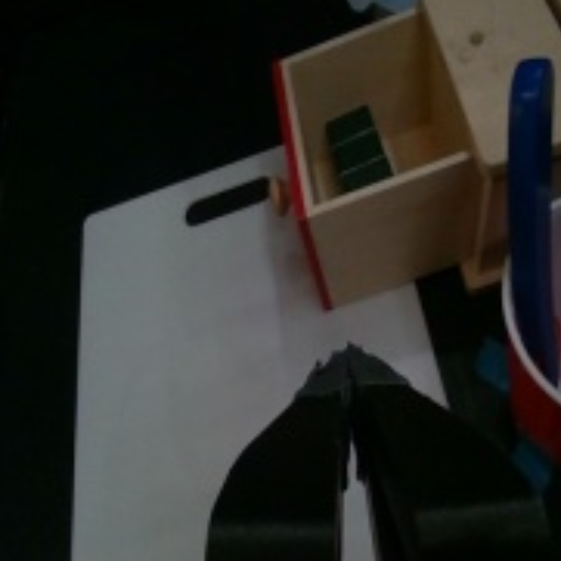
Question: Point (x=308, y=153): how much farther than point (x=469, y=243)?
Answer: 6.9 cm.

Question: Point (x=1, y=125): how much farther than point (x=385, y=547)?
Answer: 47.9 cm.

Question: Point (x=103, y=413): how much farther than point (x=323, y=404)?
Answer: 28.8 cm.

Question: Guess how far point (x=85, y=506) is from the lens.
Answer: 36.4 cm.

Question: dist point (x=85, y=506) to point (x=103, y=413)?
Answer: 5.5 cm.

